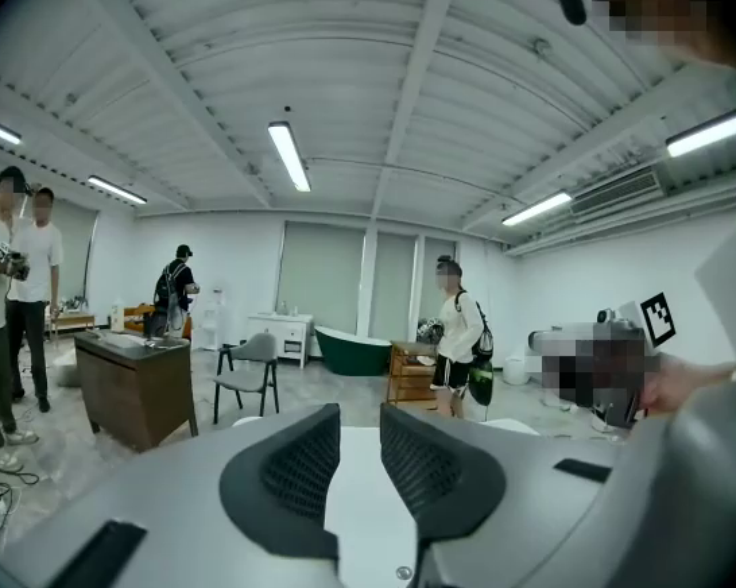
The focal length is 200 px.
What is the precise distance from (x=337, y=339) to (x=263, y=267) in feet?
6.635

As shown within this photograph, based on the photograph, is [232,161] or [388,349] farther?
[388,349]

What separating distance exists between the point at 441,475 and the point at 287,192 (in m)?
3.903

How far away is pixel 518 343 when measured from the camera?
3684 mm

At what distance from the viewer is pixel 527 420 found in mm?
1851

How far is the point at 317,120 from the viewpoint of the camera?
66.57 inches

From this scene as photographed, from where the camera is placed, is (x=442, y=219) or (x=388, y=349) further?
(x=442, y=219)

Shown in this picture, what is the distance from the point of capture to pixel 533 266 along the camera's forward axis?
3532 mm

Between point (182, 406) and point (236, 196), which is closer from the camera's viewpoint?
point (182, 406)

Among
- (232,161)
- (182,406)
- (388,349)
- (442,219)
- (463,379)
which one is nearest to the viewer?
(182,406)

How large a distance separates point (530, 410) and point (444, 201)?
130.49 inches

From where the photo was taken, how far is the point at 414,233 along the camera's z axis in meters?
3.854

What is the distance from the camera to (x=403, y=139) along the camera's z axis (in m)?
1.919

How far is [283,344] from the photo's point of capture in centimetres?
303.6

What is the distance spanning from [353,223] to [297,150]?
6.679ft

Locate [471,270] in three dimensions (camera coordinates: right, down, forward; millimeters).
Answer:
(2064, -483, 3876)

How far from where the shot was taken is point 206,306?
3136 millimetres

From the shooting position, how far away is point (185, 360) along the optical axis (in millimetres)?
1028

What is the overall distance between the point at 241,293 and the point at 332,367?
2206 mm

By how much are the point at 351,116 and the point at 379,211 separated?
1.932 metres

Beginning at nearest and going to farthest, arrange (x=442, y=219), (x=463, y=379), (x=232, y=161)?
(x=463, y=379) < (x=232, y=161) < (x=442, y=219)

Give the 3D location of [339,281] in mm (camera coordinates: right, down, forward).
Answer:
(-537, -241, 3765)

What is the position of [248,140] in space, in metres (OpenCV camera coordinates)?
(-1.389, -1.851, 1.898)
